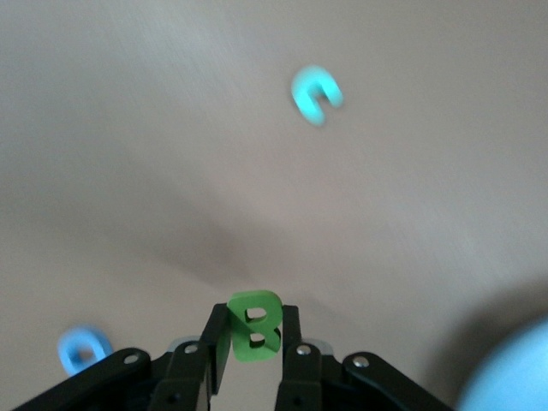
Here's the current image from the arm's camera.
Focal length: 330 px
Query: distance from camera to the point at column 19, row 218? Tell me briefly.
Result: The distance between the lens and the point at column 19, row 218 is 21.4 centimetres.
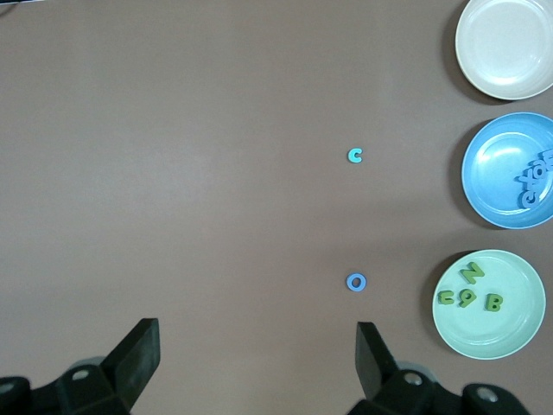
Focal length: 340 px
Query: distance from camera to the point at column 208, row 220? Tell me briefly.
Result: The distance between the lens and the point at column 208, row 220 is 59.5 centimetres.
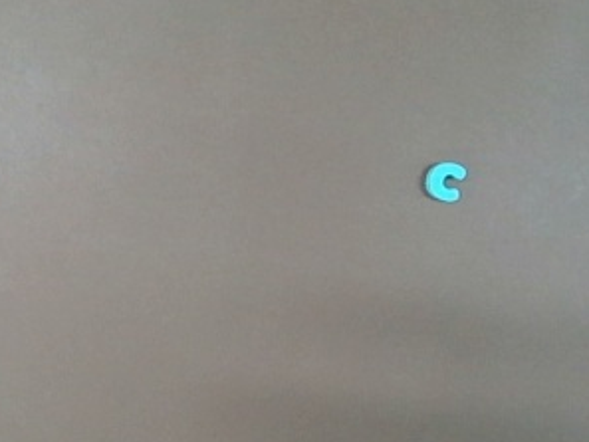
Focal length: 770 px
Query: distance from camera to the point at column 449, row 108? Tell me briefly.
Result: The distance between the lens and the point at column 449, row 108 is 51.9 centimetres.
